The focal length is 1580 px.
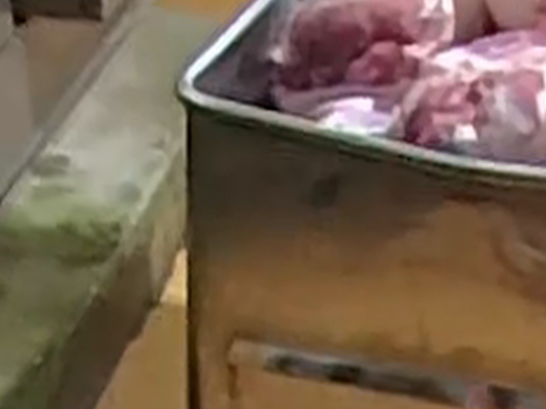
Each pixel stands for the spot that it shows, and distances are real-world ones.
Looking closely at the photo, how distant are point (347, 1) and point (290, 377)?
1.591ft

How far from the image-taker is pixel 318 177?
5.182 feet

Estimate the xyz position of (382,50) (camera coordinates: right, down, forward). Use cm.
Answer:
(12.7, -17.9, 182.3)

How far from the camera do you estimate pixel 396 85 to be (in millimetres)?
1815

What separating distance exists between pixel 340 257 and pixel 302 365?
139 millimetres

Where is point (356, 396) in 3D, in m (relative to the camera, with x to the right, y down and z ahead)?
(0.089, 0.204, 1.670)

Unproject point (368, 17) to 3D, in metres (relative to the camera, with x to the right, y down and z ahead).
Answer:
(0.113, -0.220, 1.855)

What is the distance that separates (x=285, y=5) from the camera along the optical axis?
6.342 ft

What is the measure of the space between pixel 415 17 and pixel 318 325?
1.280 feet

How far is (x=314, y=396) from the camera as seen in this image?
1.69m

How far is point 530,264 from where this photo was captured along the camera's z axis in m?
1.74

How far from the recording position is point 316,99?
6.054 ft

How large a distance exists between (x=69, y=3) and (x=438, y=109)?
874 mm

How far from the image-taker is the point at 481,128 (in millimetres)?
1535

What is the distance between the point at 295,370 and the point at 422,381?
0.478 ft

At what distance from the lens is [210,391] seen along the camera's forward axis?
184.7 cm

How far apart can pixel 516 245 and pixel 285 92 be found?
0.37 m

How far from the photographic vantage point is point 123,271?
95.74 inches
